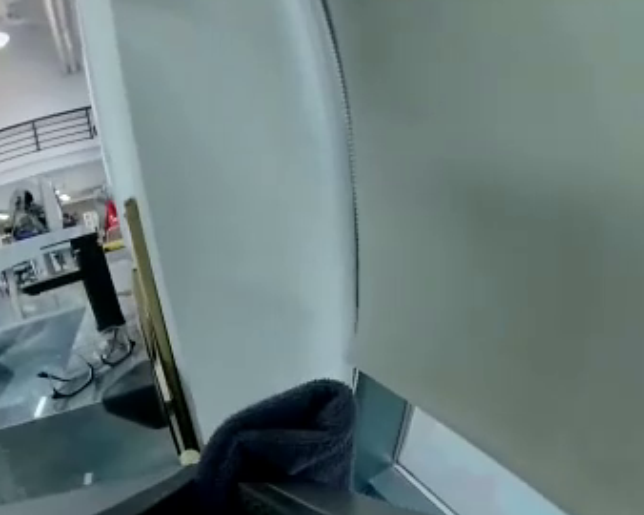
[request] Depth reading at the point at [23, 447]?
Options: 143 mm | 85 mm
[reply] 143 mm
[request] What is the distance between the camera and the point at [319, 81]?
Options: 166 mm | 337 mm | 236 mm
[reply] 337 mm
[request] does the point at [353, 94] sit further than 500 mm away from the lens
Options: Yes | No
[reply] No
